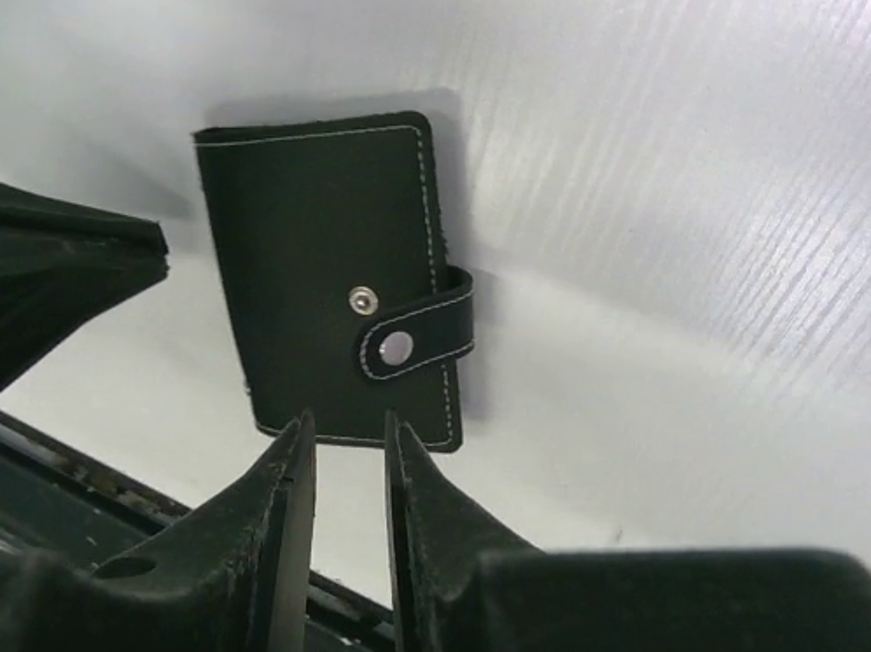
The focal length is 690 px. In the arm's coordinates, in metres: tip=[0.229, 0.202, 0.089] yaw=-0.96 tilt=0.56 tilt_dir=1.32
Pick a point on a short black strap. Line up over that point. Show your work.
Short black strap: pixel (425, 332)
Spot straight below the gripper: (422, 340)
Gap right in the image ~ 0.000 m
Gap up in the image ~ 0.001 m
Image right, in the arm's axes = (cos(yaw), sin(yaw)) = (cos(-0.96), sin(-0.96)) = (0.574, -0.819)
Image up, in the arm's axes = (-sin(yaw), cos(yaw)) = (0.819, 0.574)
Move = gap right * image right + gap up * image up = 0.000 * (0.574, -0.819) + 0.001 * (0.819, 0.574) = (0.001, 0.001) m
New position = tip + move = (0.229, 0.202) + (0.001, 0.001) = (0.230, 0.203) m
Length of the move = sqrt(0.001**2 + 0.001**2) = 0.001 m
Lined up to begin with (within 0.02 m)? 0.001 < 0.02, so yes
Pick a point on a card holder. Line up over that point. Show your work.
Card holder: pixel (350, 312)
Spot straight below the gripper: (422, 340)
Gap right in the image ~ -0.027 m
Gap up in the image ~ 0.000 m
Image right, in the arm's axes = (cos(yaw), sin(yaw)) = (cos(-0.96), sin(-0.96)) = (0.574, -0.819)
Image up, in the arm's axes = (-sin(yaw), cos(yaw)) = (0.819, 0.574)
Move = gap right * image right + gap up * image up = -0.027 * (0.574, -0.819) + 0.000 * (0.819, 0.574) = (-0.015, 0.022) m
New position = tip + move = (0.229, 0.202) + (-0.015, 0.022) = (0.214, 0.224) m
Length of the move = sqrt((-0.015)**2 + 0.022**2) = 0.027 m
Lined up to begin with (within 0.02 m)? 0.027 >= 0.02, so no
